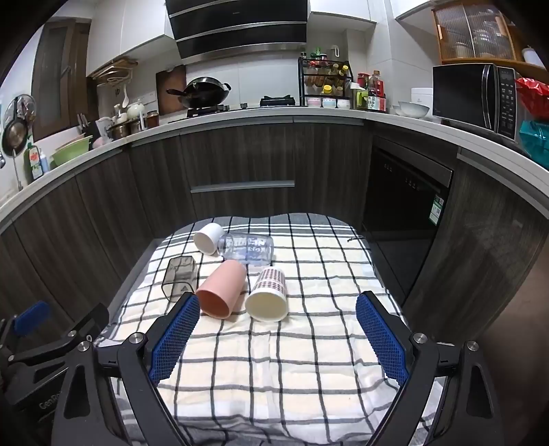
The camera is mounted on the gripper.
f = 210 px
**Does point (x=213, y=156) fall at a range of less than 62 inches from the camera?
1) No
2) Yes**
2

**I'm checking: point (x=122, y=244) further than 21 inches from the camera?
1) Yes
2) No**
1

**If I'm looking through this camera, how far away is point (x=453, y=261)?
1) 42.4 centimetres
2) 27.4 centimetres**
1

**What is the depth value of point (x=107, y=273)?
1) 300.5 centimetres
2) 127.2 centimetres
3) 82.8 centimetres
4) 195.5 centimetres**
3

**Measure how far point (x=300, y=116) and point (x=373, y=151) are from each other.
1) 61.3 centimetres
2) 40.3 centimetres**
2

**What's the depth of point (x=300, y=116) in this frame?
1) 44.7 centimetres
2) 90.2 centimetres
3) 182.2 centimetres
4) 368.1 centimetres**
2

